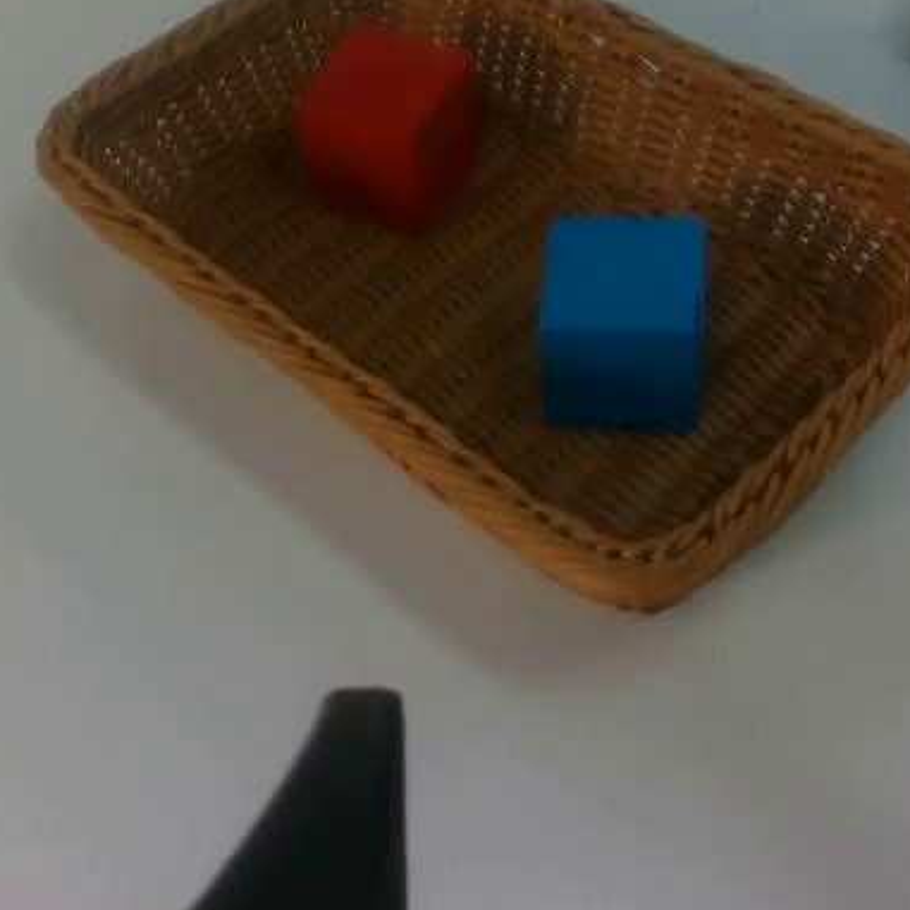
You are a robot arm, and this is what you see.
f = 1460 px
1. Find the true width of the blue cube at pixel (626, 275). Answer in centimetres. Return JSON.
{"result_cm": 4.9}
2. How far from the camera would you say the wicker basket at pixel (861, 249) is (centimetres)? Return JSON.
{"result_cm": 50.0}
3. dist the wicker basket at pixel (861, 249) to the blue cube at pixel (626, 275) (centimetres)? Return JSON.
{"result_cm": 9.6}
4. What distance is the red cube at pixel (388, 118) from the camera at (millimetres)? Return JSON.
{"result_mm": 516}
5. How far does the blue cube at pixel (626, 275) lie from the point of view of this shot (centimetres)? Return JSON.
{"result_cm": 45.7}
